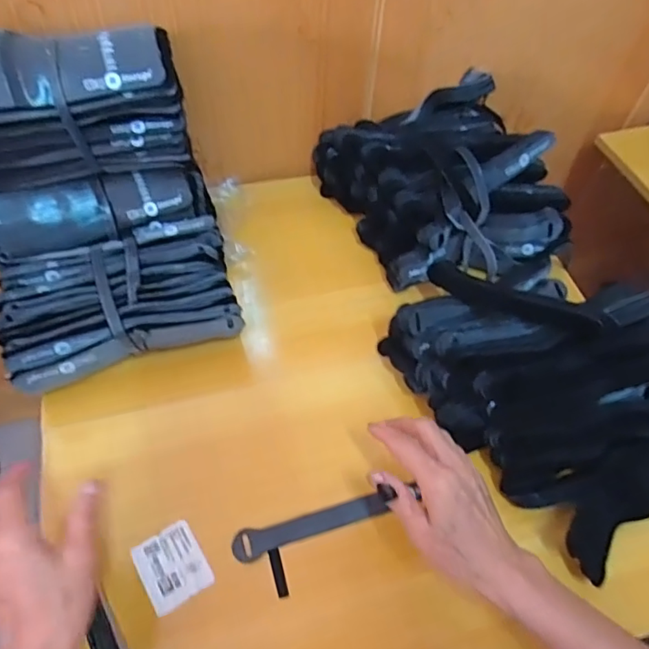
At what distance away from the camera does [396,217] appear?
1.908 ft

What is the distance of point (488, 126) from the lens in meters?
0.649

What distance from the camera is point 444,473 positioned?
367 mm

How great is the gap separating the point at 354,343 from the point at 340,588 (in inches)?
9.56

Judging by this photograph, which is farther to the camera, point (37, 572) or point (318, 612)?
point (318, 612)

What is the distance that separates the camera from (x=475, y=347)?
46.0 centimetres

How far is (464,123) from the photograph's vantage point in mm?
655

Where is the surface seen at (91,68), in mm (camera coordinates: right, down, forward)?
(-203, -223, 463)

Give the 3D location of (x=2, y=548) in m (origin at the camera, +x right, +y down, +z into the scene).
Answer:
(-0.199, 0.139, 0.327)

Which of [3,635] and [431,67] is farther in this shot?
[431,67]

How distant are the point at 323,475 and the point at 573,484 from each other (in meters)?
0.226

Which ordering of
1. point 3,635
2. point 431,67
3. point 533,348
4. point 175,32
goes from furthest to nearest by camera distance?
point 431,67
point 175,32
point 533,348
point 3,635

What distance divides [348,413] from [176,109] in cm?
33.4

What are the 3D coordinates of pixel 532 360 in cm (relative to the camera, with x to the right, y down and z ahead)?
(18.2, 3.1, 44.9)

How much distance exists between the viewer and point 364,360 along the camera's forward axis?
0.554 m

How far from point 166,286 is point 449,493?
0.310 metres

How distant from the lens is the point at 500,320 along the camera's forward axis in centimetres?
48.8

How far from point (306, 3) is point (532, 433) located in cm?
48.1

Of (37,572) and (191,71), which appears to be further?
(191,71)

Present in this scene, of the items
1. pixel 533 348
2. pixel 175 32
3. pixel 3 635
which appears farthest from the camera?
pixel 175 32

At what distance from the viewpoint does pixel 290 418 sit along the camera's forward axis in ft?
1.753

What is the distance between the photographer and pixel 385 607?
1.570 ft

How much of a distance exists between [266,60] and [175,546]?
495 millimetres
